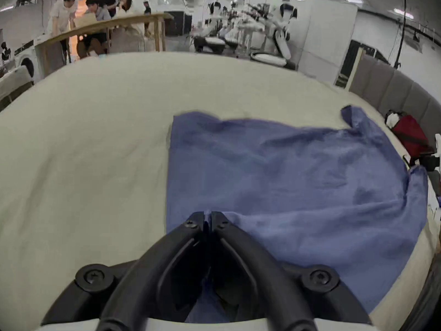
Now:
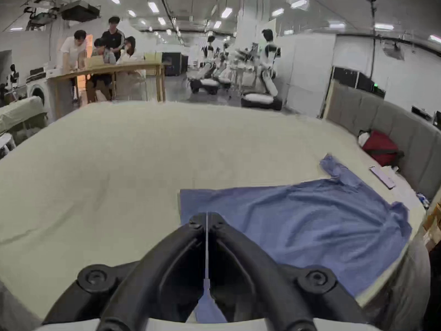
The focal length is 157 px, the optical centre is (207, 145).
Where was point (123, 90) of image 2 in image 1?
[119, 47]
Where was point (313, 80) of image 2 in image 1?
[329, 48]
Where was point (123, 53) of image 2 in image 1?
[118, 9]
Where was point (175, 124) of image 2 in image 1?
[174, 70]
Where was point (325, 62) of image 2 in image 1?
[345, 33]
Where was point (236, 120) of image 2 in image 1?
[256, 72]
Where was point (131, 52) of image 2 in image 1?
[127, 7]
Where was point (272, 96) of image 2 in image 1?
[285, 59]
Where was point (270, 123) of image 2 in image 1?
[296, 81]
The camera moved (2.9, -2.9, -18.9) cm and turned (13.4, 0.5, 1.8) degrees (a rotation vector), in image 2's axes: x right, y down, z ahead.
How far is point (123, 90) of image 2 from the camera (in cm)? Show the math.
Match in image 1: (119, 47)
Lens distortion: too large to triangulate
Depth by eye ≈ 214.8 cm
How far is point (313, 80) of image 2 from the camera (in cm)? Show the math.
Match in image 1: (329, 48)
Lens distortion: too large to triangulate
Depth by eye ≈ 233.5 cm
